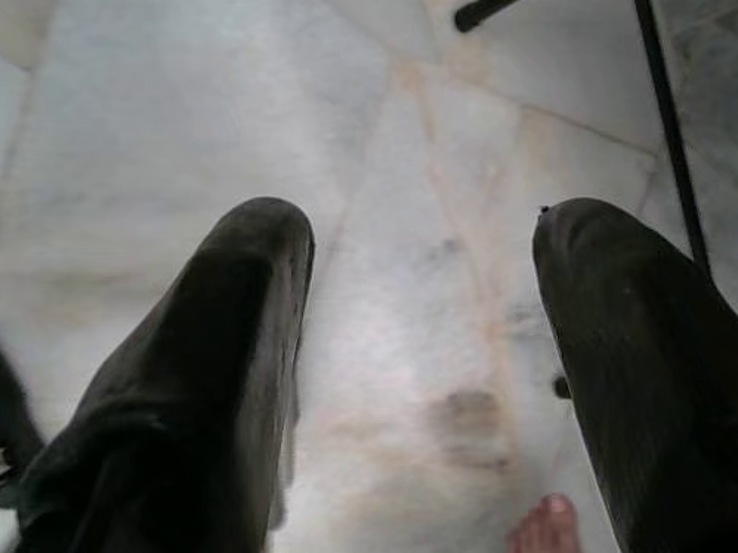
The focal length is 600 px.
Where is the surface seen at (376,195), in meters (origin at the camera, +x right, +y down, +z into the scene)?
(0.009, -0.090, 0.672)

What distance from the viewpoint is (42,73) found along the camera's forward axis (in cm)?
62.7

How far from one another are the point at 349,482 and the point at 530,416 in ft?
0.74

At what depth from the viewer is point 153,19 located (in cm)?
63.5

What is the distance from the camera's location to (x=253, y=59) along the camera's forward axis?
2.126 feet

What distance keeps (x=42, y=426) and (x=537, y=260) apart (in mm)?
673

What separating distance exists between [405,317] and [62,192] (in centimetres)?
37.9

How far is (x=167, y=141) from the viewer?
2.104 feet

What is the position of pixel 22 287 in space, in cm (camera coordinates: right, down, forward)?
(-35.0, 1.2, 63.2)

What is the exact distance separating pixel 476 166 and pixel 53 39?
1.492 ft

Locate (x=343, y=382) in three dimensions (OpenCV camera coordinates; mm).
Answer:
(-28, 119, 676)

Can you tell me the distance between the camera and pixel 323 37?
2.149 ft

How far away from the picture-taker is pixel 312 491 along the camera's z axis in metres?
0.68

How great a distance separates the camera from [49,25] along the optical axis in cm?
62.5

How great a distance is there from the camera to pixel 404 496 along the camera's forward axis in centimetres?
69.0

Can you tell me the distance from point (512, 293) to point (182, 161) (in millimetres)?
392

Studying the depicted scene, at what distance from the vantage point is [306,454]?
2.214 feet

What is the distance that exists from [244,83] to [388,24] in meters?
0.17
